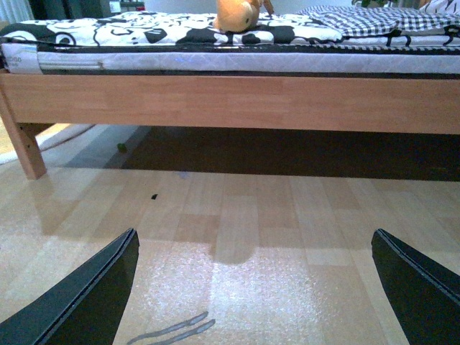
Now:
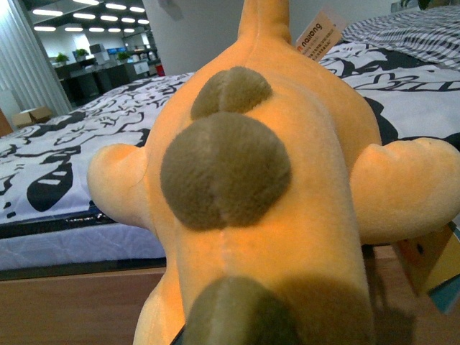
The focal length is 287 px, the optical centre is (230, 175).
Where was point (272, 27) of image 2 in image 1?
out of view
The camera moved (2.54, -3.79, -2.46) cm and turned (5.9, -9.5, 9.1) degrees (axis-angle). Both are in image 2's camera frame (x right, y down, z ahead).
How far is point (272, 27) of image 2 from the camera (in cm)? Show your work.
Same point in image 1: out of view, so can't triangulate
Depth by eye ≈ 16.8 cm
